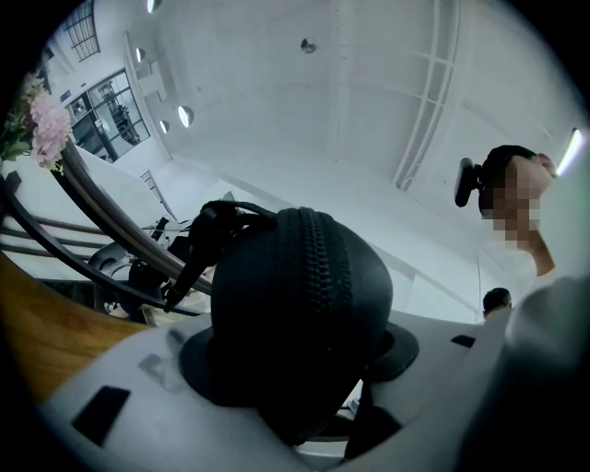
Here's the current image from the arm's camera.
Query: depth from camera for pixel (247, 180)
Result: approx. 6.6 feet
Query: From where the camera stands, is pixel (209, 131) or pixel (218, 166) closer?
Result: pixel (218, 166)
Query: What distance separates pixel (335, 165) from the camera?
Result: approx. 7.0 feet
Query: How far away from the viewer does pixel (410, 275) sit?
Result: approx. 3.9 feet
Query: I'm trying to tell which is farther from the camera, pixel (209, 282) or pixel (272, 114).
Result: pixel (272, 114)
